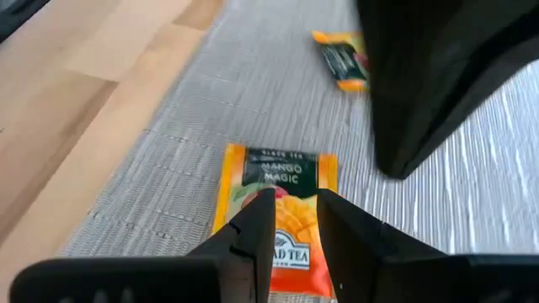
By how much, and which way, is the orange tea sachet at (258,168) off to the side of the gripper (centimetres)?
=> Probably 1.9 centimetres left.
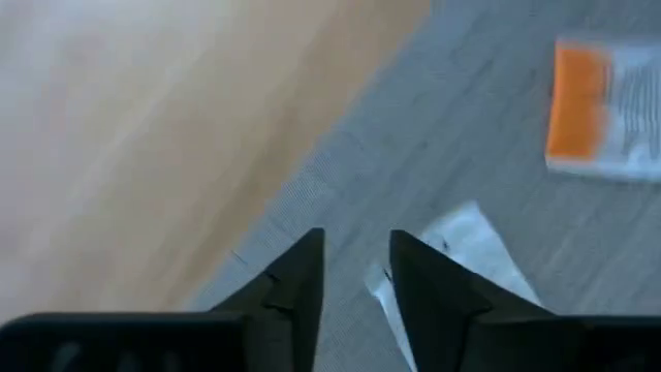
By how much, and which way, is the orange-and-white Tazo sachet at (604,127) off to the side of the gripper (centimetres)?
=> Probably 12.3 centimetres right.
